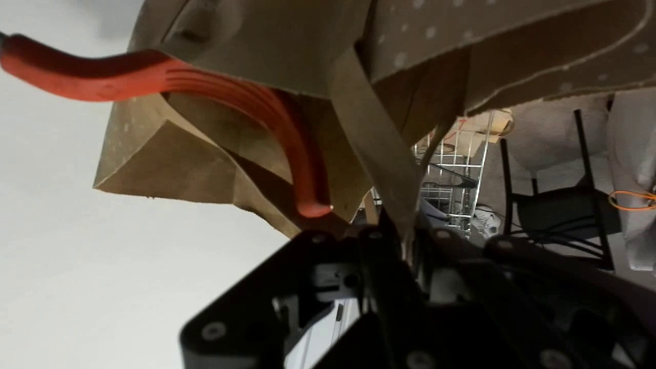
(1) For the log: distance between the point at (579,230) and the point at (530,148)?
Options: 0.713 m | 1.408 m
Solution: 0.713 m
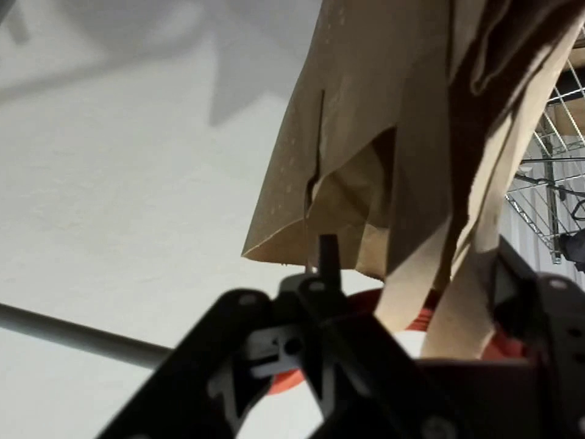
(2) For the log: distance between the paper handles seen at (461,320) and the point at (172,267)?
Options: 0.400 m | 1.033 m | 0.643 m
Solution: 0.400 m
